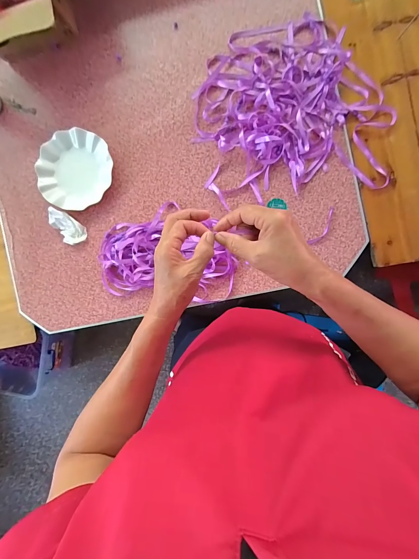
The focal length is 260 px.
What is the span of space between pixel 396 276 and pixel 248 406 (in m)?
1.201

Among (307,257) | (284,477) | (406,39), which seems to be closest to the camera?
(284,477)

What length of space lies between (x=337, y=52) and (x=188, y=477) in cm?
79.0

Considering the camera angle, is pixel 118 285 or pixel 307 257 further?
pixel 118 285

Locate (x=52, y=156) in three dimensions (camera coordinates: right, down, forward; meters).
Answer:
(-0.373, -0.292, 0.622)

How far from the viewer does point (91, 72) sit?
2.043 ft

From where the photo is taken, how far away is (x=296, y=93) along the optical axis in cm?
56.9

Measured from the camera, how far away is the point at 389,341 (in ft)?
0.989

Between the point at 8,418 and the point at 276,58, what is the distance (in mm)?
2005

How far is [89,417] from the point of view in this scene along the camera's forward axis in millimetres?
333

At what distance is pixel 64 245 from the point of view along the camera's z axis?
2.127 feet

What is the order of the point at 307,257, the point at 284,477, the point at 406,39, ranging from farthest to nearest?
the point at 406,39, the point at 307,257, the point at 284,477

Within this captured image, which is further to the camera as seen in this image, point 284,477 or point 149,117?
point 149,117

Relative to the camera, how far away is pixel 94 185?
0.630 meters

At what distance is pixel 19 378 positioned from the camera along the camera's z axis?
1392 millimetres

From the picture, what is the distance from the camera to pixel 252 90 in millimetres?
584

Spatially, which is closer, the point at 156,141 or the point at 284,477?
the point at 284,477

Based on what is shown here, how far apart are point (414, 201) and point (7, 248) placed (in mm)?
952

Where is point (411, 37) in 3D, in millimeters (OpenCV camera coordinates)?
(430, -514, 558)

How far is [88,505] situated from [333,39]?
86.1cm

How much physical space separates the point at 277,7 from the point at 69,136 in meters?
0.548

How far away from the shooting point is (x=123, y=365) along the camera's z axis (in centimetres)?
34.1

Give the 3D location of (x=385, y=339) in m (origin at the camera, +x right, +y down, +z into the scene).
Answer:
(0.203, 0.070, 0.303)
